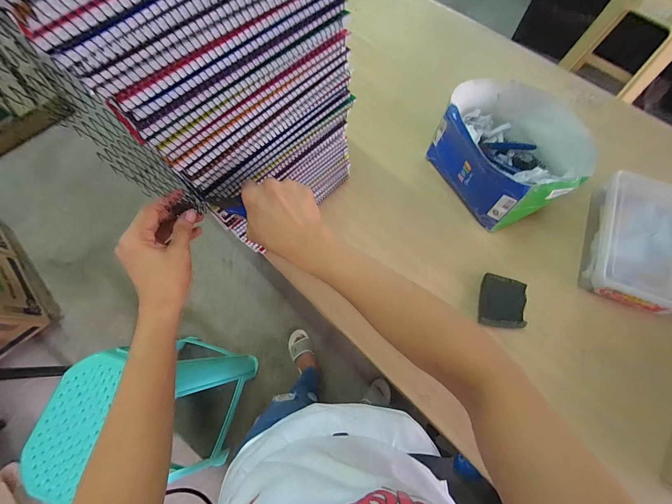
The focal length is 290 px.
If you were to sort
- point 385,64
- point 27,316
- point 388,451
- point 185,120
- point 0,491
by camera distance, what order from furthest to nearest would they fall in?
point 27,316 → point 0,491 → point 385,64 → point 388,451 → point 185,120

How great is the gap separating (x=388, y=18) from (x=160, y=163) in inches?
35.23

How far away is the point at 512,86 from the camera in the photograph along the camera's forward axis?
55.7 cm

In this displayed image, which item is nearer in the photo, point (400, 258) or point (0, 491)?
point (400, 258)

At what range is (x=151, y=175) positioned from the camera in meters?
0.29

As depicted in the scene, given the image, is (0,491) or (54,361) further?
(54,361)

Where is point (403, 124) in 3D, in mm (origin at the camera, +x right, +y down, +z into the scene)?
(164, -307, 705)

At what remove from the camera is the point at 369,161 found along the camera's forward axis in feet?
2.19

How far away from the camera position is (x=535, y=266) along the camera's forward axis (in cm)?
57.1

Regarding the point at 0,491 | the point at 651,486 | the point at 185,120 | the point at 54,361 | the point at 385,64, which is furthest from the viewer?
the point at 54,361

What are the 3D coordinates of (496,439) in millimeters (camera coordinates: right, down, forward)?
(120, 140, 219)

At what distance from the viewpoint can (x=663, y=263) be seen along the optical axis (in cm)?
52.7

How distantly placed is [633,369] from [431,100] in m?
0.69

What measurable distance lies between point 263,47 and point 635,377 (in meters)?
0.77

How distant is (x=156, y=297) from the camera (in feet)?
0.98

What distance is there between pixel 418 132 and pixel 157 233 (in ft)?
1.96

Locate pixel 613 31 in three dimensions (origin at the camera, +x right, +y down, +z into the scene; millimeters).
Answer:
(1506, -1195, 1585)

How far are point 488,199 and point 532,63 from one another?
510 mm

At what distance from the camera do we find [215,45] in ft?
0.83

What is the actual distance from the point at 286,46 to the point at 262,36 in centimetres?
2.6

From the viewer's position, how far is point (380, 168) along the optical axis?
659mm

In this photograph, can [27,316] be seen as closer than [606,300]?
No

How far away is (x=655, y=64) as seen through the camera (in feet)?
4.43
